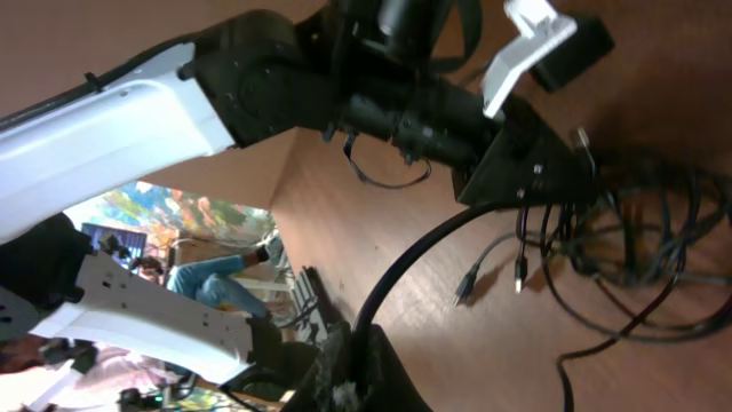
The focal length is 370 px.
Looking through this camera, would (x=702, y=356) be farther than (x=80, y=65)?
No

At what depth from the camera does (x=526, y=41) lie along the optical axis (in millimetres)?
225

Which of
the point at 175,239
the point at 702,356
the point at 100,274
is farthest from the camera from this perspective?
the point at 175,239

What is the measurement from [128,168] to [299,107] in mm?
114

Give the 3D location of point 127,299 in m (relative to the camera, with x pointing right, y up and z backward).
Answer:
(-0.207, -0.083, -0.324)

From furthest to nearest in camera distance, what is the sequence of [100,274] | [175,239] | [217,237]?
[217,237] > [175,239] > [100,274]

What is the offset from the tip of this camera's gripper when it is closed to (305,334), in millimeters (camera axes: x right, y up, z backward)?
(-88, -166, -479)

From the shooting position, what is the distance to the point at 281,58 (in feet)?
0.68

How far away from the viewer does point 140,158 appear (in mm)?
227

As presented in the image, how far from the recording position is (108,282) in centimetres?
31.7

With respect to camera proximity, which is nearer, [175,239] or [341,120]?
[341,120]

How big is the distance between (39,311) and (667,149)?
0.46m

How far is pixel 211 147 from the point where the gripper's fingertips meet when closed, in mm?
179

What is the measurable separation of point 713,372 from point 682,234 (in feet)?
0.27

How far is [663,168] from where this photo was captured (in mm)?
253

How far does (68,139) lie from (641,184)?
1.219 ft

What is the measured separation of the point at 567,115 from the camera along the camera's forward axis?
0.32 meters

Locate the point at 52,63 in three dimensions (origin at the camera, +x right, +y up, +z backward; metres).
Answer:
(-0.553, 0.251, -0.655)

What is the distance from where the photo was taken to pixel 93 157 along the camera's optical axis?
0.719ft

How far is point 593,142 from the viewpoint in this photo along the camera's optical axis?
0.980ft

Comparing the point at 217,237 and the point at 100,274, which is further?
the point at 217,237

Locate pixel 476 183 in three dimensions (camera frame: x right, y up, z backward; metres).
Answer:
(0.076, 0.014, -0.248)

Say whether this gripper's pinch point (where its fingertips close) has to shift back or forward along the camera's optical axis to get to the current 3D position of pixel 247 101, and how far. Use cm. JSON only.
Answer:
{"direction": "forward", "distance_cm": 11.8}

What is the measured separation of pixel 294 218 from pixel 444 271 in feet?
1.57

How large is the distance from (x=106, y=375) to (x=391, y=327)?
4.752ft

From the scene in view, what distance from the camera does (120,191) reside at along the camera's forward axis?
2338 millimetres

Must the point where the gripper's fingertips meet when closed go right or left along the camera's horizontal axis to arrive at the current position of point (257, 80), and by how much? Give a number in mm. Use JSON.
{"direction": "left", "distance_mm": 59}
